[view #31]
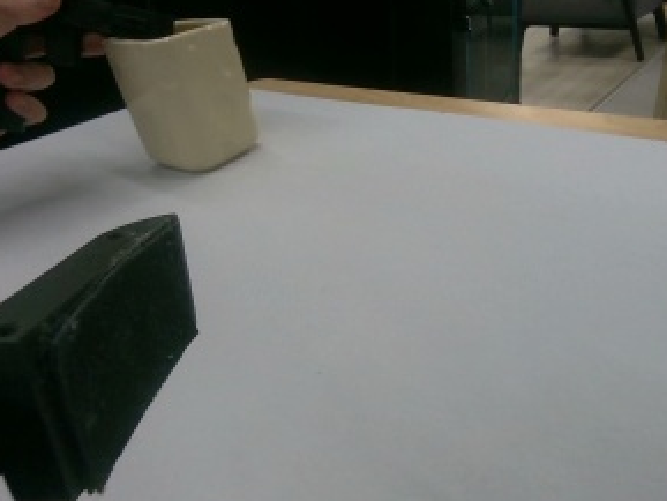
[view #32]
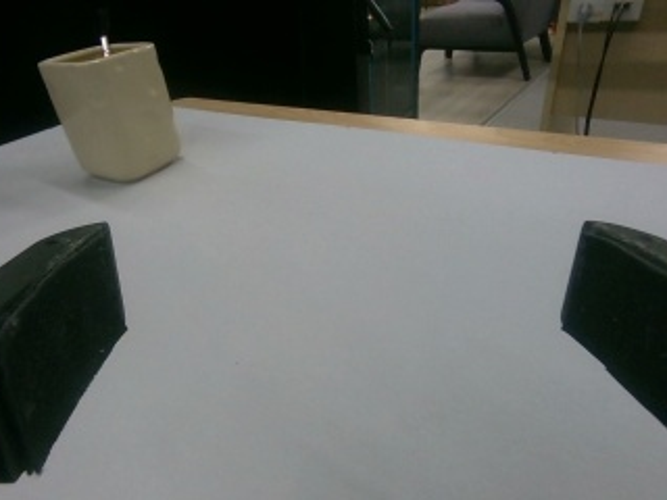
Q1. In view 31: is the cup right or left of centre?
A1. left

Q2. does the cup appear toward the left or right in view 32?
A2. left

